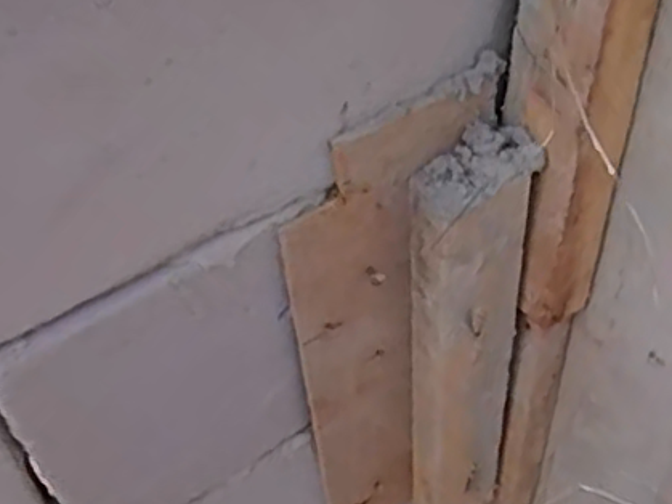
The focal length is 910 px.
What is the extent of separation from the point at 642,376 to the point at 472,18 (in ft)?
0.815

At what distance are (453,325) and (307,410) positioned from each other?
11.8 centimetres

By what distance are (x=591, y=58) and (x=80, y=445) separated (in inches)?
12.47

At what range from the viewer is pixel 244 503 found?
612 millimetres

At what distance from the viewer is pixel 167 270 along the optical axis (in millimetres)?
438

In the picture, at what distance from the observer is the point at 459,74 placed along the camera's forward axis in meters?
0.456

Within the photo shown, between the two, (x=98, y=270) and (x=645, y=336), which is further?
(x=645, y=336)

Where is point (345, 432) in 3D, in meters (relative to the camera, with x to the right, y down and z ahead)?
(0.007, 0.121, 0.616)

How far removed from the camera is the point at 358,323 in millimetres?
533

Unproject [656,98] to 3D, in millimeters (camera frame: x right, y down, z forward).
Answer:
(160, -76, 443)

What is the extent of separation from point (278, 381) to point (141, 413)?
8.4 centimetres

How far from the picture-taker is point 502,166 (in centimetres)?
46.6

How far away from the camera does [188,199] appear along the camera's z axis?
420mm

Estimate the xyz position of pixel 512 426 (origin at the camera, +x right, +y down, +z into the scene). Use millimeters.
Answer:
(126, 124, 645)

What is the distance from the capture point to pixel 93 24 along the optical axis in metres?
0.338

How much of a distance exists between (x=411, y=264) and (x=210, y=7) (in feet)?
0.691

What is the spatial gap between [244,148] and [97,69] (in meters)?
0.085

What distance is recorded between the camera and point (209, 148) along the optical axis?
409 millimetres

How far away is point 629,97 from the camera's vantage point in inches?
17.51
